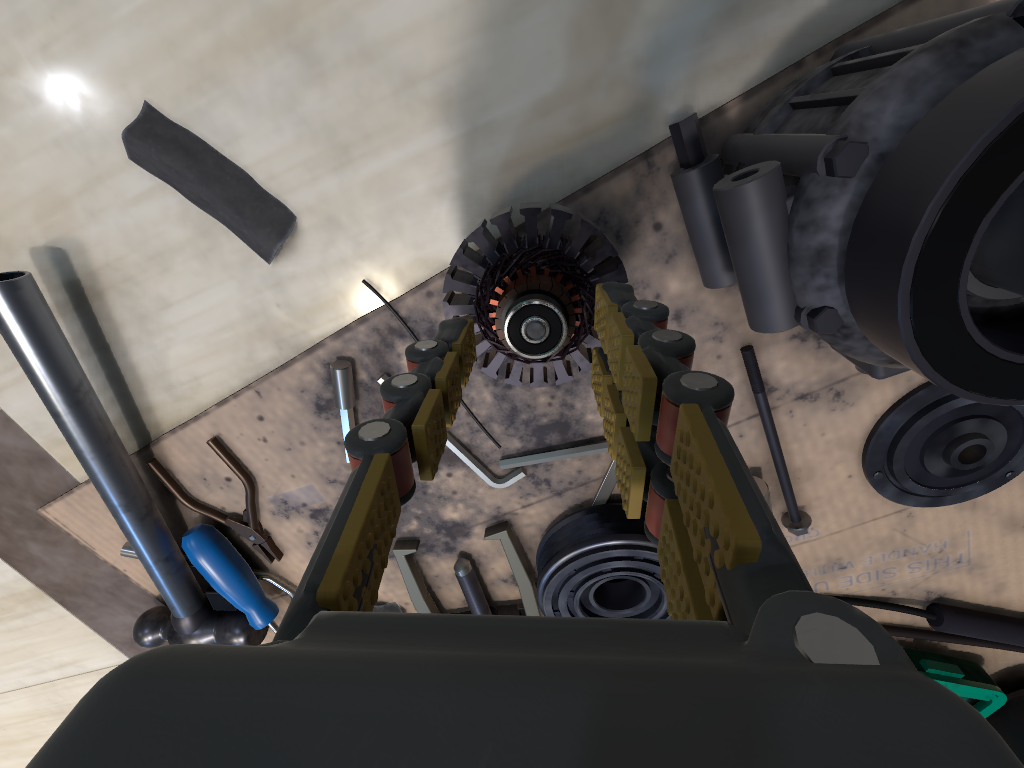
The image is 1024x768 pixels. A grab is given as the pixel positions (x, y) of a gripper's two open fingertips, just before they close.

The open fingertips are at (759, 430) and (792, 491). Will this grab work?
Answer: No

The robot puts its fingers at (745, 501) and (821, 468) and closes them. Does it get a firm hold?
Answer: Yes

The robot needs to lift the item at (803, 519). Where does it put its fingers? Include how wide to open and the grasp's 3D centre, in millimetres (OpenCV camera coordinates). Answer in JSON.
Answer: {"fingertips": [[748, 449], [793, 434]], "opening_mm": 29, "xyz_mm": [170, 38, 304]}

